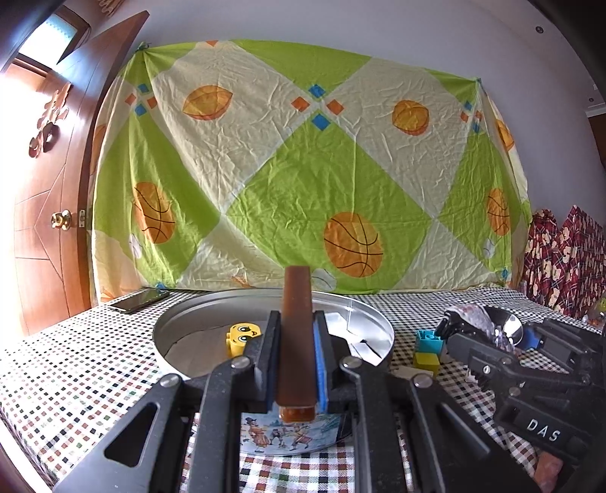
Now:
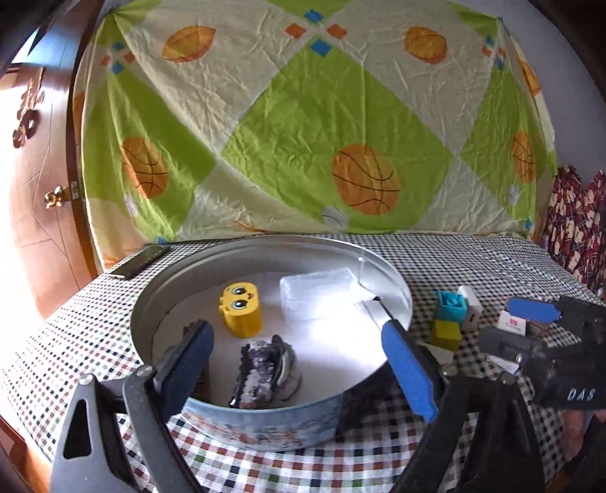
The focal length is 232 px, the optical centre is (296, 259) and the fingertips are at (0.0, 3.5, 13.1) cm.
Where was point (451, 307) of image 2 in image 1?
[429, 340]
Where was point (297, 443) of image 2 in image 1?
[304, 445]
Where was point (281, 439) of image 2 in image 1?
[292, 436]
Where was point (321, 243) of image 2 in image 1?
[314, 296]
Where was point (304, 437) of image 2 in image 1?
[312, 435]
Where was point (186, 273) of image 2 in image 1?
[194, 311]
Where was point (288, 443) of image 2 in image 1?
[297, 443]
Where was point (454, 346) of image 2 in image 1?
[433, 371]
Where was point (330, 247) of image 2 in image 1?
[321, 299]
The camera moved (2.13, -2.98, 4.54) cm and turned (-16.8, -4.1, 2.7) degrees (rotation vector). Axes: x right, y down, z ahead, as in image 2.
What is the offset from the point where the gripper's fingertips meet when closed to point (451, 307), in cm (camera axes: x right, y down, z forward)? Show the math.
In image 1: (429, 340)
Lens distortion: too large to triangulate
Depth by eye ≈ 19.8 cm
Right of the camera ≈ 16.1 cm
Down from the camera ≈ 5.0 cm
Offset = (right, down, depth) - fingertips = (16.1, 5.0, 19.8) - (0.0, 3.5, 13.1) = (16.1, 1.5, 6.7) cm
Between the fingers? no
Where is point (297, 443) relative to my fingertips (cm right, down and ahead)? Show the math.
In image 1: (304, 445)
Lens distortion: large, but it has little effect on this depth
Corrected for the turn = (304, 445) rotated by (16.8, 4.1, -2.7) degrees = (324, 352)
Parallax in y = 352 - 443 = -91 px
Pixels from centre = 352 - 259 = 93 px
Depth = (focal length · move down - pixels from centre · move ahead) / parallax = (232 · (-2.98) - 93 · 4.54) / (-91) = (-691.36 - 422.22) / (-91) = -1113.58 / (-91) = 12.2 cm
Right of the camera ≈ 0.1 cm
Down from the camera ≈ 12.6 cm
Offset = (right, down, depth) - fingertips = (0.1, 12.6, 12.2) - (0.0, 3.5, 13.1) = (0.1, 9.1, -0.9) cm
Between the fingers? no
